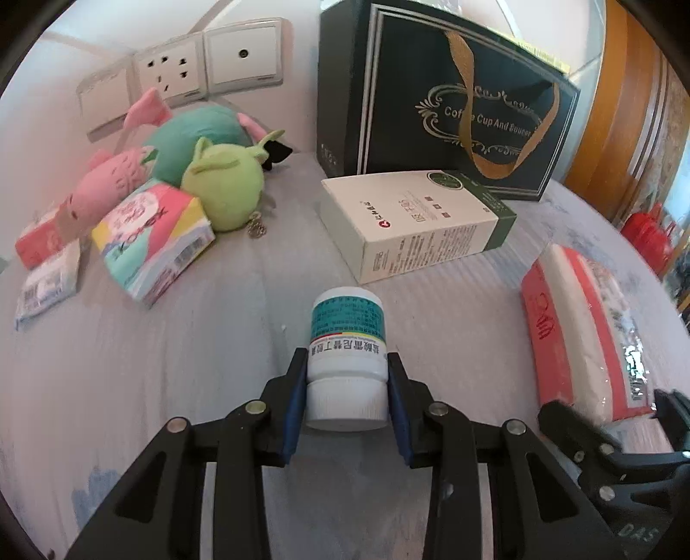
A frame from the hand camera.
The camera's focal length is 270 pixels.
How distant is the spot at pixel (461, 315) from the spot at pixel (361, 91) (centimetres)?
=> 16.3
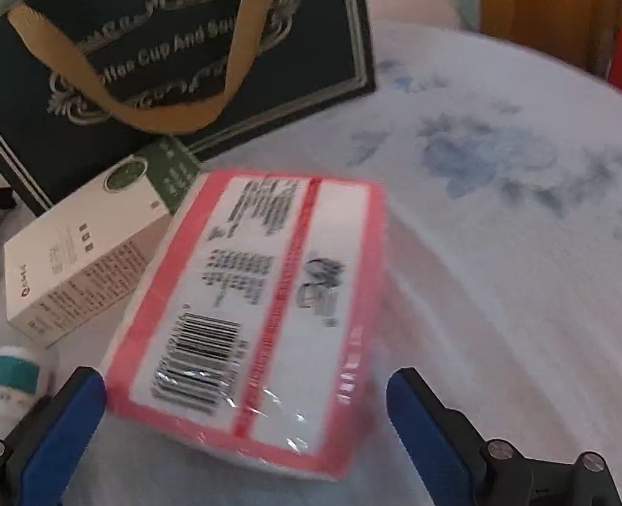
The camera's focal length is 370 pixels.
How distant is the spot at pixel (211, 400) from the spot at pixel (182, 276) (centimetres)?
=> 5.1
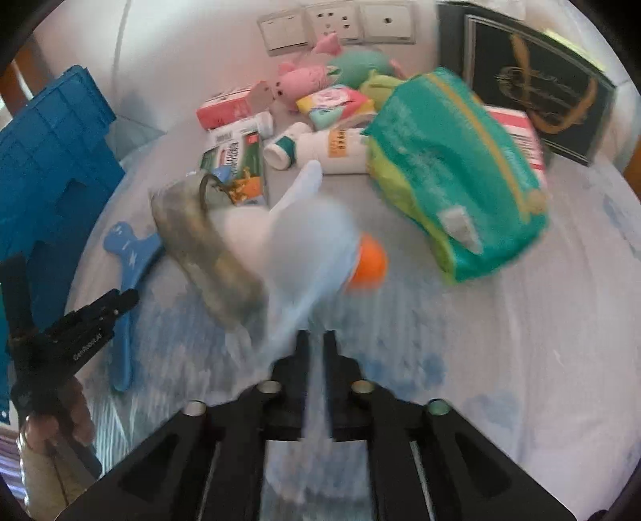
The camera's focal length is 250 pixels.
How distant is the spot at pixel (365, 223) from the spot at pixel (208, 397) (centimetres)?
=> 19.3
